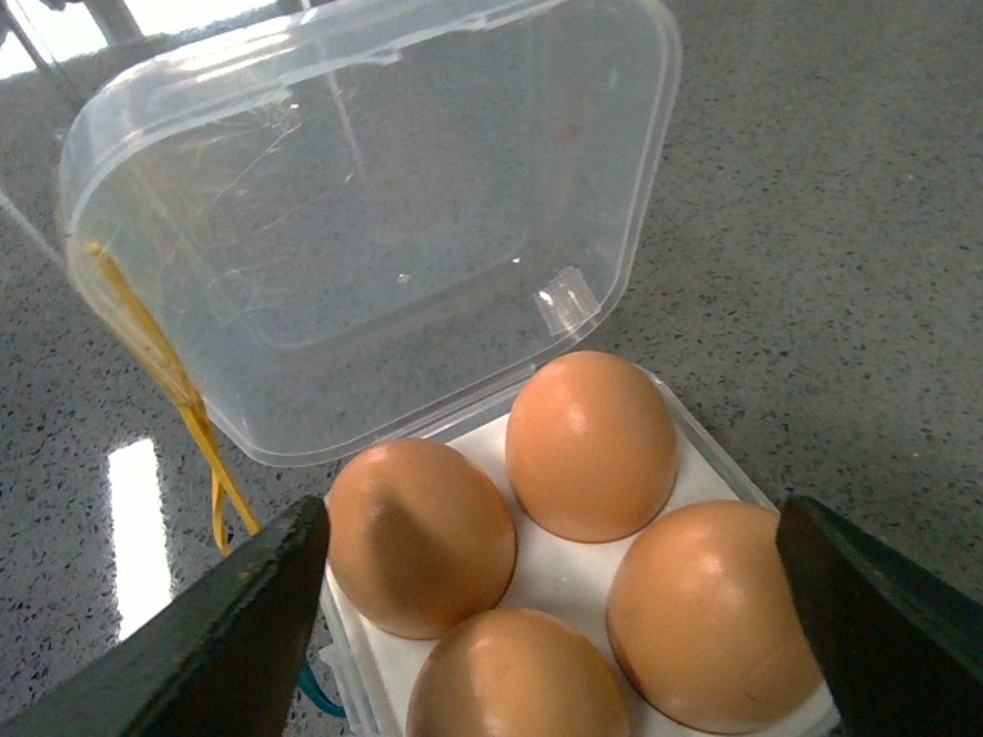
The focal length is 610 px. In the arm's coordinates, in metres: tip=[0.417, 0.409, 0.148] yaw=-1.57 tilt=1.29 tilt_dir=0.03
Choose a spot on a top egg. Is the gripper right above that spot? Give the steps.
Top egg: at (592, 433)
Going straight down, the gripper lands at: (550, 617)
Offset right in the image ~ 0.011 m
Offset up in the image ~ 0.028 m
Image right, in the arm's axes = (cos(yaw), sin(yaw)) = (cos(-1.57), sin(-1.57)) = (0.001, -1.000)
Image up, in the arm's axes = (-sin(yaw), cos(yaw)) = (1.000, 0.001)
Move = offset right * image right + offset up * image up = 0.011 * (0.001, -1.000) + 0.028 * (1.000, 0.001) = (0.028, -0.011) m
Target = tip + move = (0.417, 0.409) + (0.028, -0.011) = (0.445, 0.398) m
Distance to move = sqrt(0.028**2 + (-0.011)**2) = 0.030 m
Lined up (within 0.02 m)? 0.030 >= 0.02, so no
